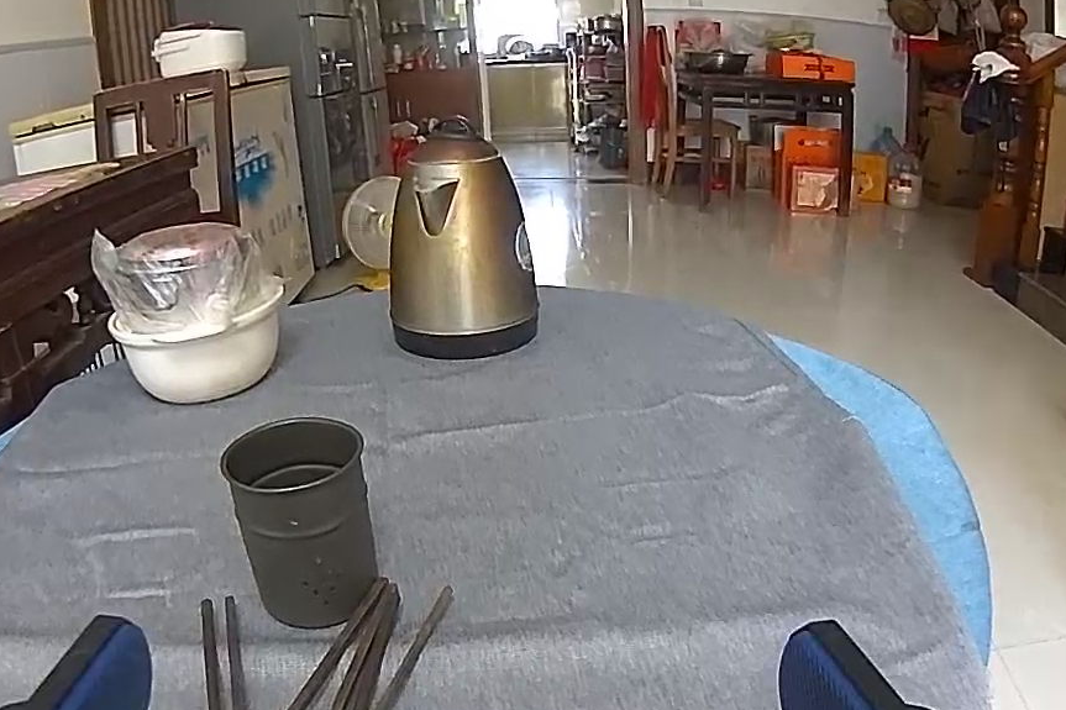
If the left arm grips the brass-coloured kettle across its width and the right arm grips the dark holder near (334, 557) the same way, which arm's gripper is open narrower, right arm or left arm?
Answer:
right arm
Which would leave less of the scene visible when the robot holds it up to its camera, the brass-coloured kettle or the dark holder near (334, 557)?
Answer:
the brass-coloured kettle
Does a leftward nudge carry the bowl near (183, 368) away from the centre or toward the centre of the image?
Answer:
away from the centre
